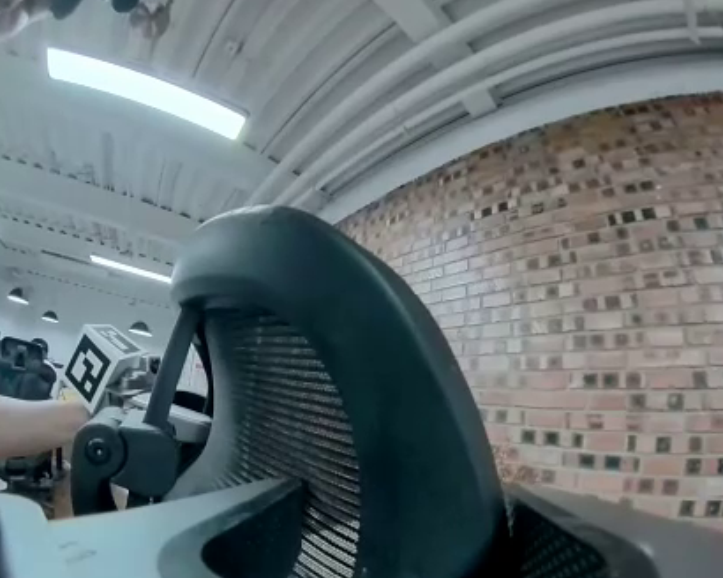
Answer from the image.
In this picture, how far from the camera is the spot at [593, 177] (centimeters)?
Roughly 78.2 cm from the viewpoint.
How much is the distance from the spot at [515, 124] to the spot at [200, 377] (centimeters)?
They're about 281.1 cm apart.
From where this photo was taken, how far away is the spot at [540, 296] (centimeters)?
79.4 cm or so.
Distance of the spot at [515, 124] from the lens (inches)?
It's roughly 45.1 in from the lens.
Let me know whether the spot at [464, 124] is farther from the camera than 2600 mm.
No.
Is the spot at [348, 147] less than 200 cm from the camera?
Yes.
